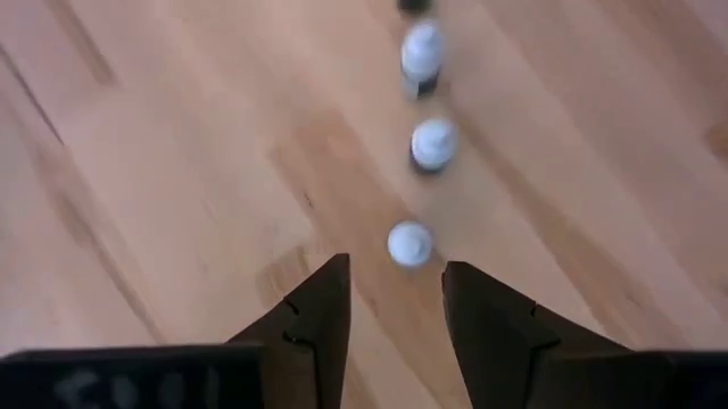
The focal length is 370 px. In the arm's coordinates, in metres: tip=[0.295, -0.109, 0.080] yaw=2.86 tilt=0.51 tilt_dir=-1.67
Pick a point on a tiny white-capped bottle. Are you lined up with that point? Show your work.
Tiny white-capped bottle: at (411, 239)
Going straight down, the gripper lands at: (402, 269)
Error right in the picture ~ 0.003 m
Error up in the picture ~ 0.011 m
Picture right, in the arm's axes = (cos(yaw), sin(yaw)) = (cos(2.86), sin(2.86)) = (-0.961, 0.278)
Picture up, in the arm's axes = (-sin(yaw), cos(yaw)) = (-0.278, -0.961)
Move = error right * picture right + error up * picture up = 0.003 * (-0.961, 0.278) + 0.011 * (-0.278, -0.961) = (-0.006, -0.010) m
New position = tip + move = (0.295, -0.109) + (-0.006, -0.010) = (0.289, -0.119) m
Distance to move = sqrt((-0.006)**2 + (-0.010)**2) = 0.012 m
Lined up (within 0.02 m)? 0.012 < 0.02, so yes
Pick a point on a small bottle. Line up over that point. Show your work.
Small bottle: at (423, 46)
Going straight down, the gripper lands at: (402, 269)
Error right in the picture ~ 0.010 m
Error up in the picture ~ 0.087 m
Picture right, in the arm's axes = (cos(yaw), sin(yaw)) = (cos(2.86), sin(2.86)) = (-0.961, 0.278)
Picture up, in the arm's axes = (-sin(yaw), cos(yaw)) = (-0.278, -0.961)
Move = error right * picture right + error up * picture up = 0.010 * (-0.961, 0.278) + 0.087 * (-0.278, -0.961) = (-0.034, -0.081) m
New position = tip + move = (0.295, -0.109) + (-0.034, -0.081) = (0.261, -0.190) m
Distance to move = sqrt((-0.034)**2 + (-0.081)**2) = 0.088 m
Lined up already (within 0.02 m)? 0.088 >= 0.02, so no
